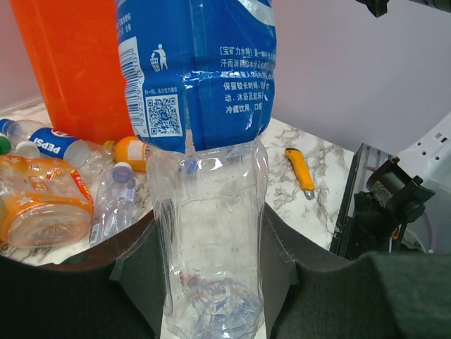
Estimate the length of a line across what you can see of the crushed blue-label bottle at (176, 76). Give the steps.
Actual size: about 5.3 cm
Edges: (124, 76), (273, 76)
Size in pixels = 273 - 124 = 149 px
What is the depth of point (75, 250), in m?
0.39
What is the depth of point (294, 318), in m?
0.07
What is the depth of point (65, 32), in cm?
39.5
